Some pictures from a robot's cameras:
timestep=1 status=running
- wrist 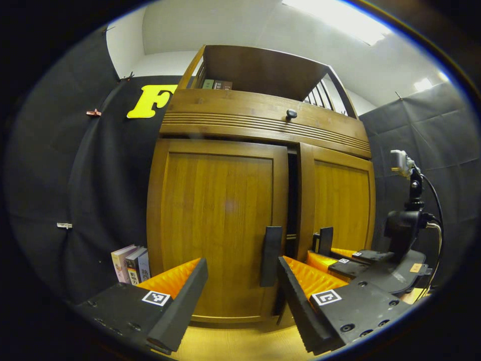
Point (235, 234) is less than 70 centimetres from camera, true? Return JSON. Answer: {"answer": true}
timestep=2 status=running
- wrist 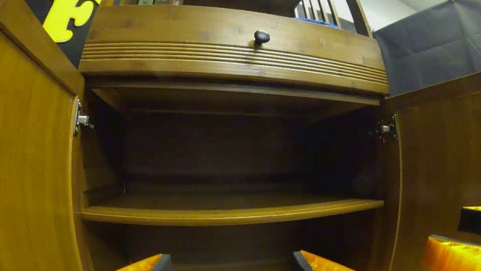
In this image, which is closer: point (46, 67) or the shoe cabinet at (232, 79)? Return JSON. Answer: {"answer": "point (46, 67)"}
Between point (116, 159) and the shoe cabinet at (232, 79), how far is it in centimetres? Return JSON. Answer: {"answer_cm": 35.3}
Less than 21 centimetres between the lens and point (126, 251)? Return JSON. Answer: {"answer": false}
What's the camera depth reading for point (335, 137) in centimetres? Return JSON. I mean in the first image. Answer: {"answer_cm": 34.8}
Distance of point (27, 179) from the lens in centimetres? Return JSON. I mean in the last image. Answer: {"answer_cm": 16.5}
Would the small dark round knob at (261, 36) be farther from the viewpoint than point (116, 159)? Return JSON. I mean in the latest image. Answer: {"answer": false}
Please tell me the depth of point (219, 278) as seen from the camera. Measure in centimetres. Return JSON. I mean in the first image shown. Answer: {"answer_cm": 26.7}
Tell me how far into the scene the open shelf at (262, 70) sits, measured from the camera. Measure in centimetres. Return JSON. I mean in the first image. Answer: {"answer_cm": 58.9}
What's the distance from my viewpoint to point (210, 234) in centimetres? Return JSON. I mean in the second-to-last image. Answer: {"answer_cm": 28.1}
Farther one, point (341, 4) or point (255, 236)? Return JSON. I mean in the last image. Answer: {"answer": "point (341, 4)"}
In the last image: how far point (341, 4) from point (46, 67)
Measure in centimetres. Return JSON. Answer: {"answer_cm": 155.5}
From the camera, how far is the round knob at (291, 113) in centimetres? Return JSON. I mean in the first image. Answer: {"answer_cm": 32.1}
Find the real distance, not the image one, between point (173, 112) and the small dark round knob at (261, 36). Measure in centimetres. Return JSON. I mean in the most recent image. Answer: {"answer_cm": 36.5}
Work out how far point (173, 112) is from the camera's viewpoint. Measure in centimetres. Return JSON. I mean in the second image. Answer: {"answer_cm": 64.5}
